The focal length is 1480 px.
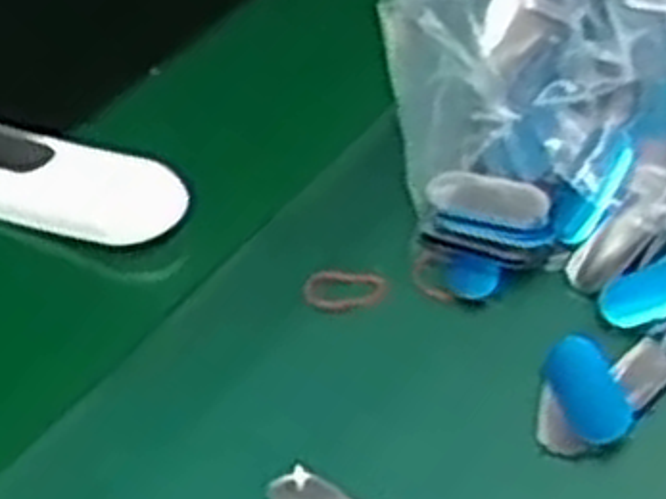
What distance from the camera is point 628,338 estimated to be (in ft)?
2.13

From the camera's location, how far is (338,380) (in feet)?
2.14

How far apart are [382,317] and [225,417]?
86 millimetres

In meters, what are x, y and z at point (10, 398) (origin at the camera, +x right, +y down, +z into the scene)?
(-0.142, 0.066, 0.671)

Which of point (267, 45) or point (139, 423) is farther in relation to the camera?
point (267, 45)

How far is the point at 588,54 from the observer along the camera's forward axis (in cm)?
65.5

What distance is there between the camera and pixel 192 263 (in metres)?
0.72

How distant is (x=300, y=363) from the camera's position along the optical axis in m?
0.65

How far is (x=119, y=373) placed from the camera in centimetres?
63.3

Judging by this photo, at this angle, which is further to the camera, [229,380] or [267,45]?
[267,45]

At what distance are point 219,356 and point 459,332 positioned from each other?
10.7 cm

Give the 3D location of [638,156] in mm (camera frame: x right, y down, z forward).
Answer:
(140, -43, 672)

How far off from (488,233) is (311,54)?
169 millimetres

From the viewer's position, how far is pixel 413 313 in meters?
0.67

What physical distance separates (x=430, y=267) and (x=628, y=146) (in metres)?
0.11

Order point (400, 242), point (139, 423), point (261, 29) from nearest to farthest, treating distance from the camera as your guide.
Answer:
1. point (139, 423)
2. point (400, 242)
3. point (261, 29)

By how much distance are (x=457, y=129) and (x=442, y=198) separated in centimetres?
3.6

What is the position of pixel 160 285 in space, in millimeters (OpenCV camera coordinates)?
(-82, 17, 714)

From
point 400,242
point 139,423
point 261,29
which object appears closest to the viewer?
point 139,423

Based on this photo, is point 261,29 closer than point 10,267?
No

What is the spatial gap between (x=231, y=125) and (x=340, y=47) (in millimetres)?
76

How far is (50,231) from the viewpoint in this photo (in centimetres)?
71.6

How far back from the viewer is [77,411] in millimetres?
622
